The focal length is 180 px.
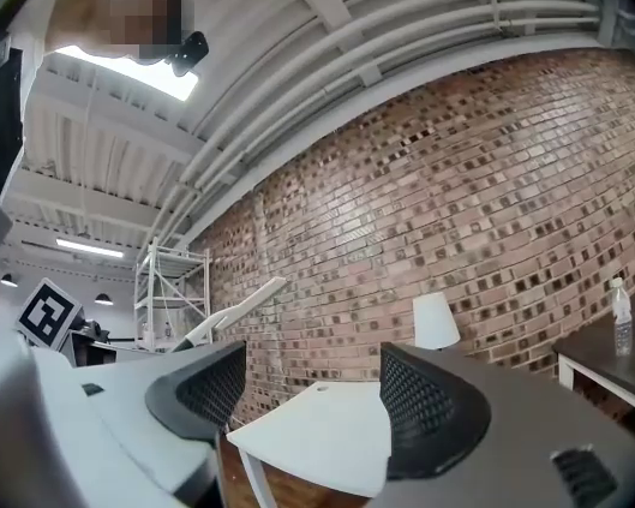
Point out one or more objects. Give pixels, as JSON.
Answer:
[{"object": "squeegee", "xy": [241, 305]}]

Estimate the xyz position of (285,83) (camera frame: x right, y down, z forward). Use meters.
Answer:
(-0.264, -1.466, 1.203)

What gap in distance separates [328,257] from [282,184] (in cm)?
76.4

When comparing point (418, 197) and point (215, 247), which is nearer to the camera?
point (418, 197)

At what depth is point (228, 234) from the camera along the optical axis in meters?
1.73

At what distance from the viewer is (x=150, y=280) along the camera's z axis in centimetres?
122.9

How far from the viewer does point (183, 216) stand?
6.619 feet

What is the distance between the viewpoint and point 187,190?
1.66m

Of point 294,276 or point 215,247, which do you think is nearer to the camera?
point 294,276

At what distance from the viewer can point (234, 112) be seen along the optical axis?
1.07 m

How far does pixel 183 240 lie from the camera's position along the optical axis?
8.437 ft

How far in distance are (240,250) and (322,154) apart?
1061 mm

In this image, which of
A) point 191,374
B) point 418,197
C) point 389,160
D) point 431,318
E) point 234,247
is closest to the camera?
point 191,374

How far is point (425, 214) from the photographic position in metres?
0.80

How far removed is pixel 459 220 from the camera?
0.71 m

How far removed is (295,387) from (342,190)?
1.28m

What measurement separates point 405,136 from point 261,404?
2104 millimetres

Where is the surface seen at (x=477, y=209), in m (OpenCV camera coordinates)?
(0.731, -0.201, 0.672)
